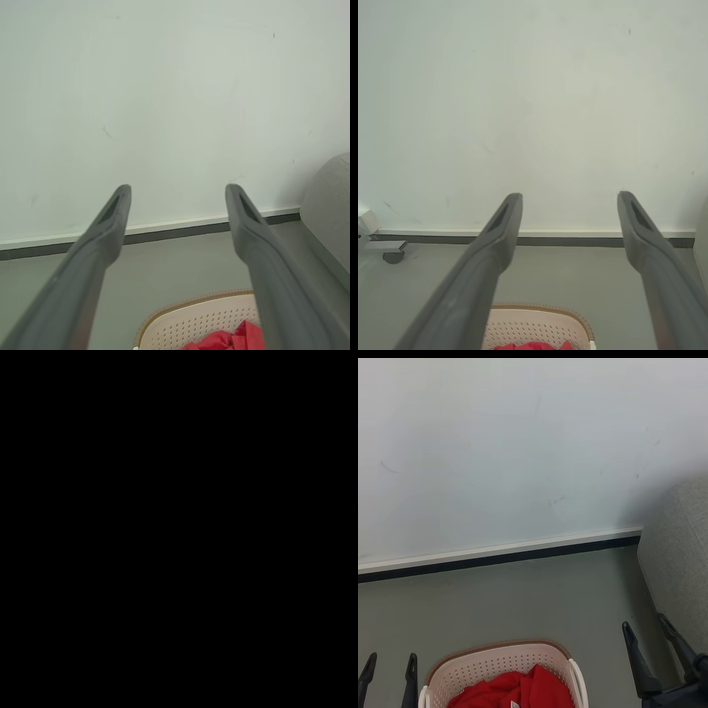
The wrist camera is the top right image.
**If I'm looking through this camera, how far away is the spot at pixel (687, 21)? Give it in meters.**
0.417

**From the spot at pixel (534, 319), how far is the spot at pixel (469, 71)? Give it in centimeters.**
56.7

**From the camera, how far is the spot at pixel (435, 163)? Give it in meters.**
0.768

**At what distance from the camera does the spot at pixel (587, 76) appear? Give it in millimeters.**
523

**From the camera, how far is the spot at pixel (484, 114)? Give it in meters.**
0.648

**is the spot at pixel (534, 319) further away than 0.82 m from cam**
no

